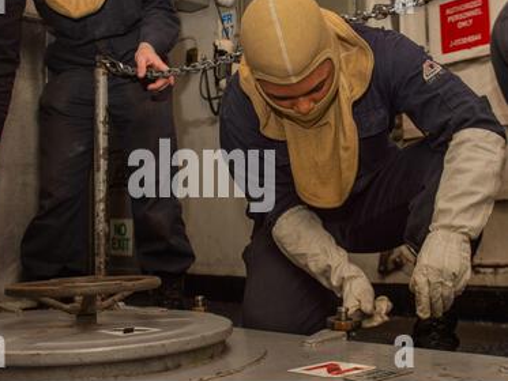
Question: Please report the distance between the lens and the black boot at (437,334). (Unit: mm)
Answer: 3203 mm.

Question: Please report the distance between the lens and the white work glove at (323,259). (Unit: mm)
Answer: 3161 mm.

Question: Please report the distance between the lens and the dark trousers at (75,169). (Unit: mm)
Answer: 3841 mm.

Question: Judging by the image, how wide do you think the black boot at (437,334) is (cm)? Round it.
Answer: 10 cm.

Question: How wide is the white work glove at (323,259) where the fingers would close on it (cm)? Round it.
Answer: 12 cm.

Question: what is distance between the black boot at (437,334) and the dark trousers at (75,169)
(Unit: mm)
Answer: 1450 mm.

